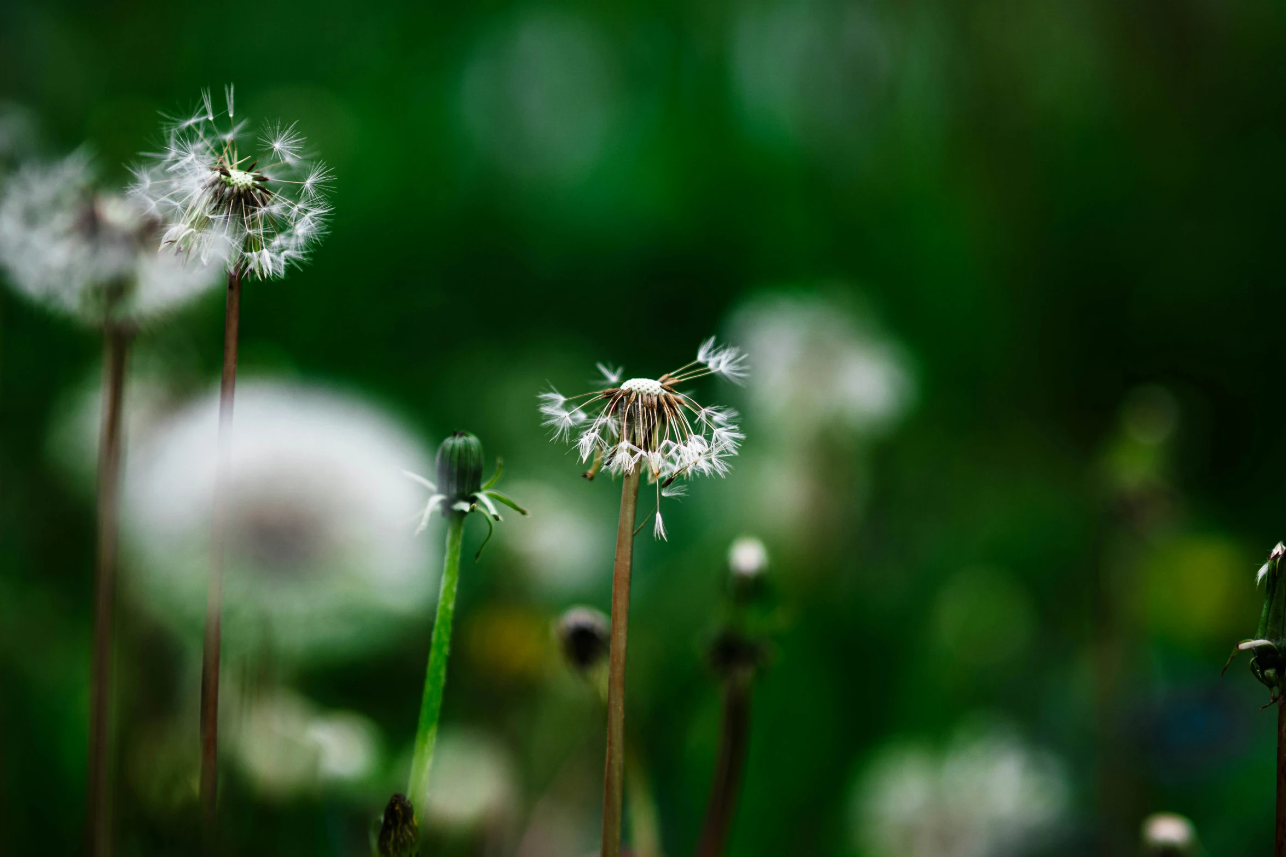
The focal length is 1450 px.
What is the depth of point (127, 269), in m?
0.363
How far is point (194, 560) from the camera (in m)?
0.422
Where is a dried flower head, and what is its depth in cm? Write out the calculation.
Location: (653, 424)
Opposite edges: (545, 424), (736, 417)
Apparent span = √((736 - 545)² + (424 - 417)²) = 191 px
Physical span ≈ 3.9 cm
Depth = focal length · physical span / apparent span = 1450 · 3.9 / 191 = 29.6 cm
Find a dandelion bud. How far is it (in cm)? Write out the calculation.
Location: (459, 471)
Opposite edges: (456, 513), (463, 432)
Apparent span = √((463 - 456)² + (513 - 432)²) = 81 px
Physical span ≈ 1.5 cm
Depth = focal length · physical span / apparent span = 1450 · 1.5 / 81 = 26.9 cm
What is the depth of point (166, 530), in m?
0.427
